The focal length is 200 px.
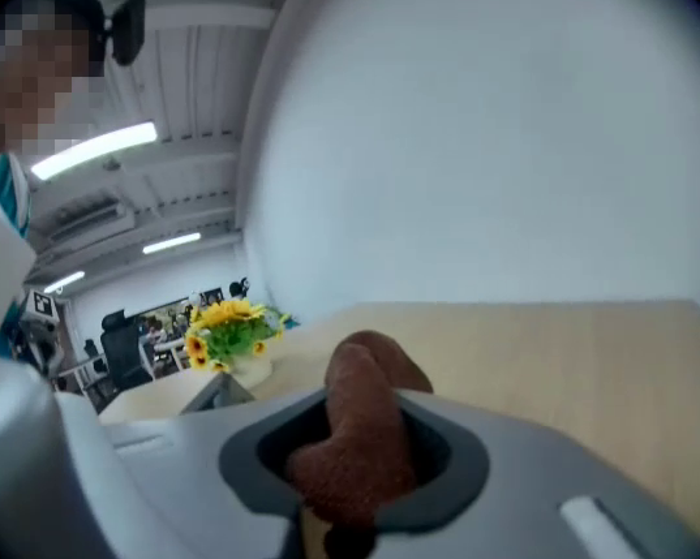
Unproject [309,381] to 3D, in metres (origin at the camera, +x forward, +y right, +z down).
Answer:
(0.301, -0.069, 0.170)

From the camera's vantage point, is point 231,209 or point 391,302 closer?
point 391,302

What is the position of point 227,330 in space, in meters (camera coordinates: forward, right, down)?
(0.305, -0.215, 0.086)

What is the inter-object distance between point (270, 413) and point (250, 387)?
32.6 cm

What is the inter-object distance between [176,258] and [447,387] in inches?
231.50

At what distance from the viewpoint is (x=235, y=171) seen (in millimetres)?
2943

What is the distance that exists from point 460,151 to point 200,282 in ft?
18.415

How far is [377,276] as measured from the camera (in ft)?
2.531

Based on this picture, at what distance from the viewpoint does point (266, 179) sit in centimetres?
168.1

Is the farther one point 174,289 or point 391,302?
point 174,289

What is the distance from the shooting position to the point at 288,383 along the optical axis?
307 millimetres

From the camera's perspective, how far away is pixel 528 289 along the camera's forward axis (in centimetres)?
33.3

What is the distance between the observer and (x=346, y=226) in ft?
2.821

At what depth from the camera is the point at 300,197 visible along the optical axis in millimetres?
1175

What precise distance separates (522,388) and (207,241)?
564.1 centimetres

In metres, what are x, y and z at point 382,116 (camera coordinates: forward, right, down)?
(0.532, 0.100, -0.524)

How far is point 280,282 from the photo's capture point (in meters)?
2.067

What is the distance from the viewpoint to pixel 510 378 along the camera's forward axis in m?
0.168

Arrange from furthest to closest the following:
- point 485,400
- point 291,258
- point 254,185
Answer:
point 254,185 → point 291,258 → point 485,400

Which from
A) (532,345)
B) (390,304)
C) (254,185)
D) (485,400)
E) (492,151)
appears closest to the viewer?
(485,400)

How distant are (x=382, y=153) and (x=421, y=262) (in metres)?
0.378

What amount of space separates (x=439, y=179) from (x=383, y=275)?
38.9 cm

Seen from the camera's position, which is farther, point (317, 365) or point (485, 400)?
point (317, 365)
